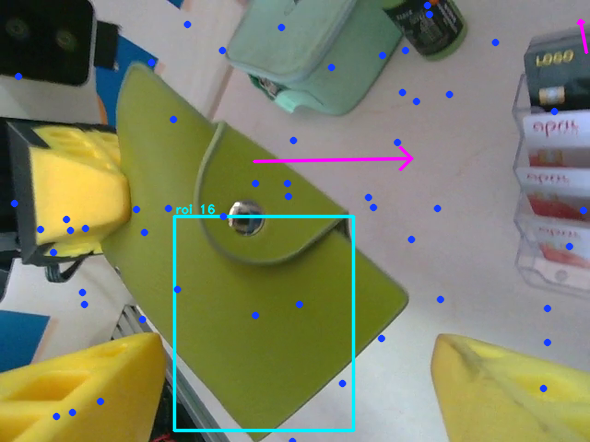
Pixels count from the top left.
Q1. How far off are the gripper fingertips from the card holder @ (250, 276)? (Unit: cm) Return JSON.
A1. {"result_cm": 3}

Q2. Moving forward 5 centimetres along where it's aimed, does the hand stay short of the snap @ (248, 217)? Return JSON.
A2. {"result": false}

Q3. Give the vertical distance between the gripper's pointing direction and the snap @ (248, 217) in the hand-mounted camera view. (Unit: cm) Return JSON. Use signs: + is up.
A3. {"up_cm": 3}

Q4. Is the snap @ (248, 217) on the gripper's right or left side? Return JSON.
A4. {"result": "left"}

